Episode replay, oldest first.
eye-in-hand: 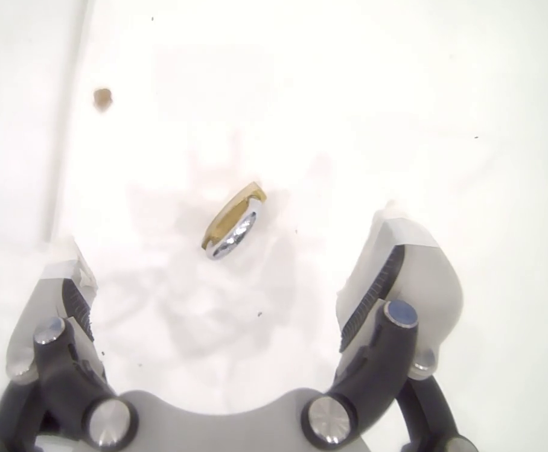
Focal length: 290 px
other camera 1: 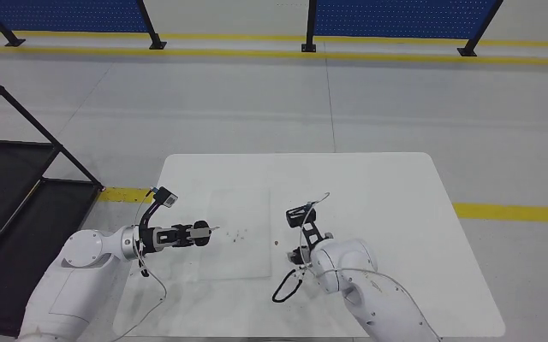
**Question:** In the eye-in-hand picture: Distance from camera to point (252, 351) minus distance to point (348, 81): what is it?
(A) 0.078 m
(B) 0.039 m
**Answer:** B

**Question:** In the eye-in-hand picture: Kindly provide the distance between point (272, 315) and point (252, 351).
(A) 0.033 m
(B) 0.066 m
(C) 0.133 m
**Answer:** A

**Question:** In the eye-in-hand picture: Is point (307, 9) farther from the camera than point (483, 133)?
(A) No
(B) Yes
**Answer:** A

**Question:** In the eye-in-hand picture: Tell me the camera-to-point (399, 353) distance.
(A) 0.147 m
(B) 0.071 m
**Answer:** B

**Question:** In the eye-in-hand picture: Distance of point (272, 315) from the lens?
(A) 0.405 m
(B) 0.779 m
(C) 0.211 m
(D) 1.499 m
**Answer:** C

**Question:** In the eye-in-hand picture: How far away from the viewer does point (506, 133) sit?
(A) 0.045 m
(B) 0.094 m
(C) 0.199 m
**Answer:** C

